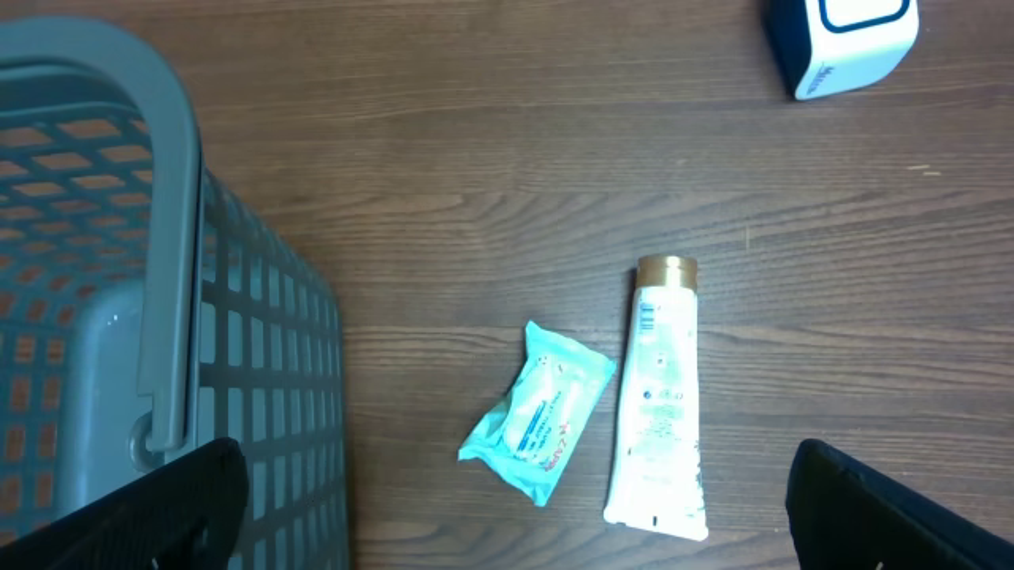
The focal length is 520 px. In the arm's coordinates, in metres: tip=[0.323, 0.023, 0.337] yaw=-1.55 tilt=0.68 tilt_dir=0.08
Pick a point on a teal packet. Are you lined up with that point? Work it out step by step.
Teal packet: at (523, 437)
Where the gripper would land, going straight down: (525, 420)
Offset right in the image: about -0.001 m
Offset up in the image: about -0.013 m
Image right, in the arm's axes = (cos(yaw), sin(yaw)) = (cos(-1.55), sin(-1.55)) = (0.021, -1.000)
Image up, in the arm's axes = (-sin(yaw), cos(yaw)) = (1.000, 0.021)
Move = offset right * image right + offset up * image up = -0.001 * (0.021, -1.000) + (-0.013) * (1.000, 0.021) = (-0.013, 0.001) m
Target = tip + move = (0.323, 0.023) + (-0.013, 0.001) = (0.310, 0.024) m
Length of the move = sqrt((-0.013)^2 + 0.001^2) = 0.013 m
Lined up (within 0.02 m)? 0.013 < 0.02, so yes
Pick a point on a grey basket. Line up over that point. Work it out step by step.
Grey basket: at (170, 325)
Where the gripper would land, going straight down: (525, 420)
Offset right in the image: about -0.115 m
Offset up in the image: about 0.035 m
Image right, in the arm's axes = (cos(yaw), sin(yaw)) = (cos(-1.55), sin(-1.55)) = (0.021, -1.000)
Image up, in the arm's axes = (-sin(yaw), cos(yaw)) = (1.000, 0.021)
Move = offset right * image right + offset up * image up = -0.115 * (0.021, -1.000) + 0.035 * (1.000, 0.021) = (0.033, 0.116) m
Target = tip + move = (0.323, 0.023) + (0.033, 0.116) = (0.356, 0.139) m
Length of the move = sqrt(0.033^2 + 0.116^2) = 0.121 m
Lined up before moving (within 0.02 m)? 0.121 >= 0.02, so no
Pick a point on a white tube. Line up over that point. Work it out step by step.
White tube: at (656, 493)
Where the gripper would land, going straight down: (525, 420)
Offset right in the image: about 0.099 m
Offset up in the image: about -0.052 m
Image right, in the arm's axes = (cos(yaw), sin(yaw)) = (cos(-1.55), sin(-1.55)) = (0.021, -1.000)
Image up, in the arm's axes = (-sin(yaw), cos(yaw)) = (1.000, 0.021)
Move = offset right * image right + offset up * image up = 0.099 * (0.021, -1.000) + (-0.052) * (1.000, 0.021) = (-0.050, -0.100) m
Target = tip + move = (0.323, 0.023) + (-0.050, -0.100) = (0.273, -0.077) m
Length of the move = sqrt((-0.050)^2 + (-0.100)^2) = 0.112 m
Lined up before moving (within 0.02 m)? 0.112 >= 0.02, so no
